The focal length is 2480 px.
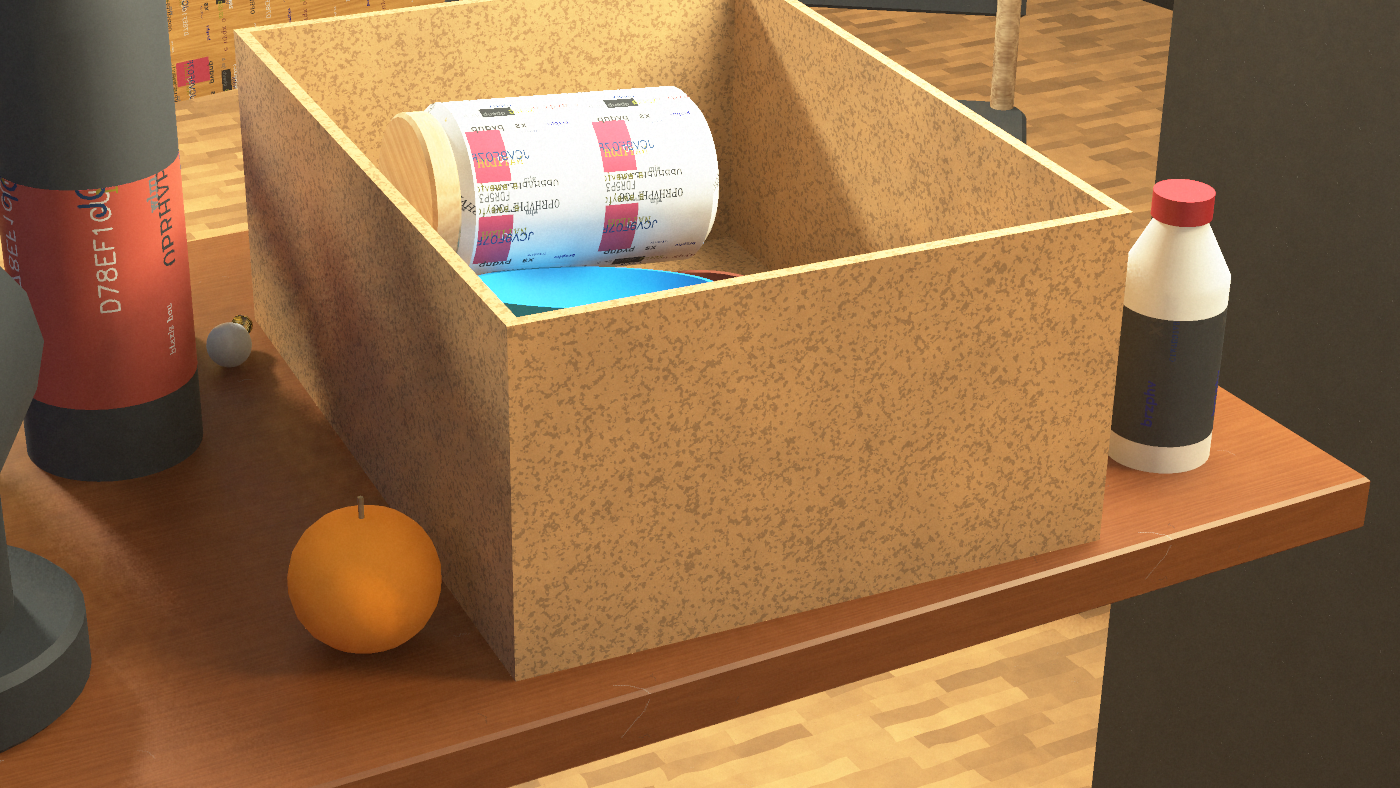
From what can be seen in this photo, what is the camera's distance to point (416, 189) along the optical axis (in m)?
1.202

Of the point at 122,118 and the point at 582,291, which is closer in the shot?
the point at 122,118

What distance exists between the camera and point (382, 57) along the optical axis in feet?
4.442

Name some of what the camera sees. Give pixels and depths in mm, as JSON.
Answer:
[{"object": "bulb", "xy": [230, 342], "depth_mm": 1326}, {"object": "bottle", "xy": [1171, 335], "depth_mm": 1214}]

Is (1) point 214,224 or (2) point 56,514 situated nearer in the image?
(2) point 56,514

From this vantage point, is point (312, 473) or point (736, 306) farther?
point (312, 473)

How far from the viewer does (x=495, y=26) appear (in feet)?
4.512

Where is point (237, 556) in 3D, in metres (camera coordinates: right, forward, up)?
(-0.217, 1.164, -0.076)

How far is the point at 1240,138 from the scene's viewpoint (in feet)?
5.832

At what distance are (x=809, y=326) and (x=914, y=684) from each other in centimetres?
166.4

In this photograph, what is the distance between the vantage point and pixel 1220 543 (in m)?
1.213

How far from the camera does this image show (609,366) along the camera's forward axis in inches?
40.38

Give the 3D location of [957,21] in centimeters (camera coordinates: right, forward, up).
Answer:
(48.6, 468.3, 70.3)

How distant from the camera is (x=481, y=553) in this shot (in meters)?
1.084

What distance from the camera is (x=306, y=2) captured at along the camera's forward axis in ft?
14.189

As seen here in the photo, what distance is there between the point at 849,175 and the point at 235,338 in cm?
34.1

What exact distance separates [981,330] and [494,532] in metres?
0.234

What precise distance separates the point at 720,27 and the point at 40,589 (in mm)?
558
